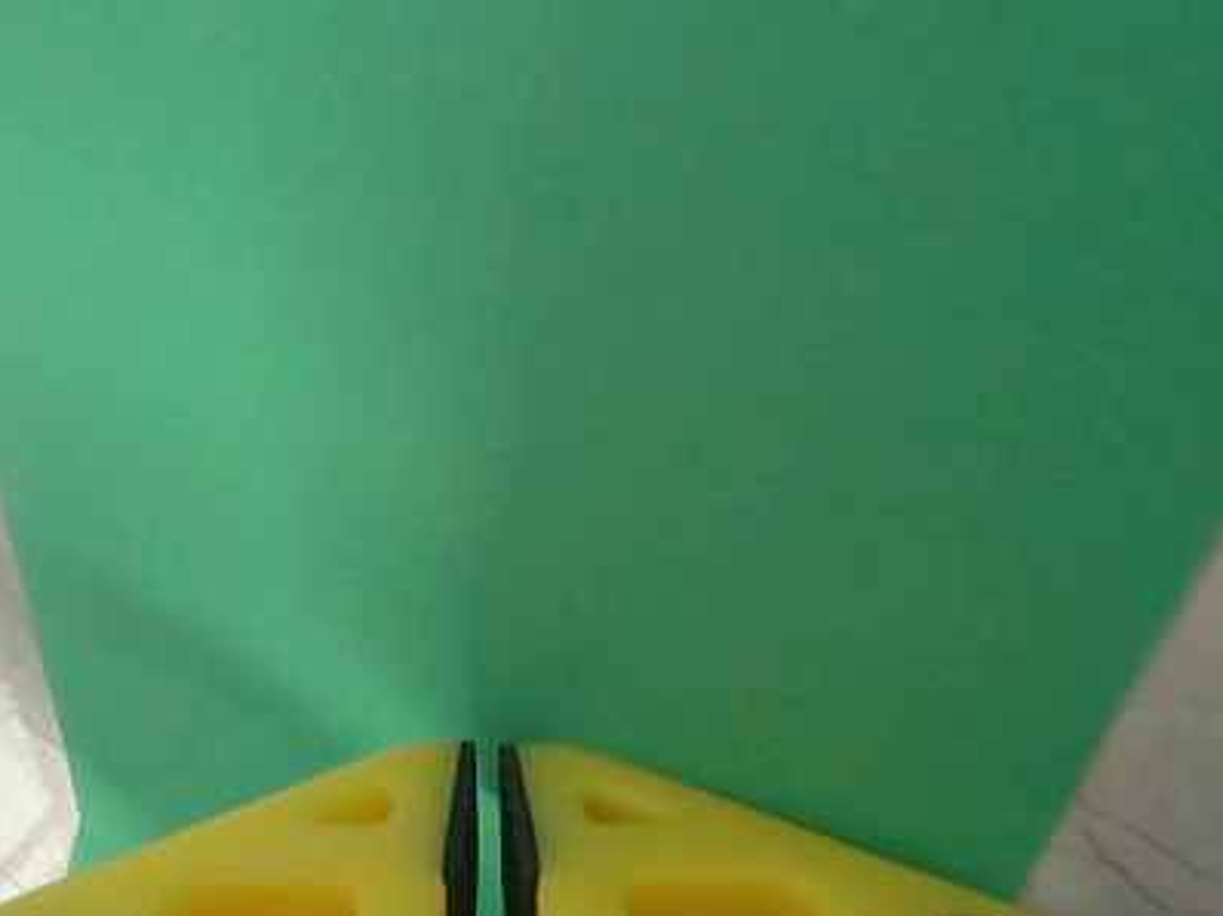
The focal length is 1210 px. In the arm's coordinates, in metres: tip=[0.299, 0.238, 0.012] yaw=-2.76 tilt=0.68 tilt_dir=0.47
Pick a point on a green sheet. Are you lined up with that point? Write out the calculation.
Green sheet: at (674, 173)
Spot straight below the gripper: (513, 780)
Gap right in the picture ≈ 0.012 m
Gap up in the picture ≈ 0.053 m
Picture right, in the arm's axes = (cos(yaw), sin(yaw)) = (cos(-2.76), sin(-2.76)) = (-0.928, -0.372)
Picture up, in the arm's axes = (-sin(yaw), cos(yaw)) = (0.372, -0.928)
Move = gap right * picture right + gap up * picture up = 0.012 * (-0.928, -0.372) + 0.053 * (0.372, -0.928) = (0.009, -0.054) m
New position = tip + move = (0.299, 0.238) + (0.009, -0.054) = (0.308, 0.184) m
Length of the move = sqrt(0.009^2 + (-0.054)^2) = 0.055 m
Lined up (within 0.02 m)? 0.055 >= 0.02, so no
